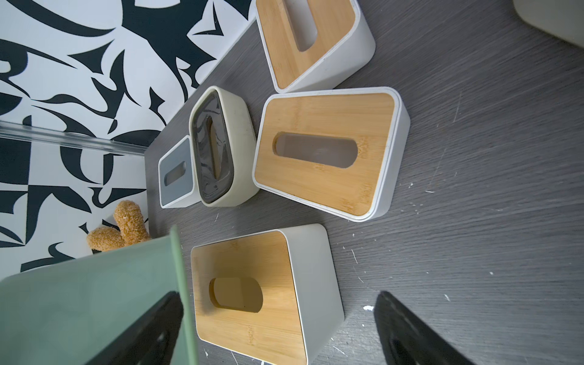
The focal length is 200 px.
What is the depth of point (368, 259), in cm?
25.1
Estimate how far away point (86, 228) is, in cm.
66.4
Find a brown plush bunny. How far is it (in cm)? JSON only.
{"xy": [104, 238], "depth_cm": 64.4}
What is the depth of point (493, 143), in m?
0.184
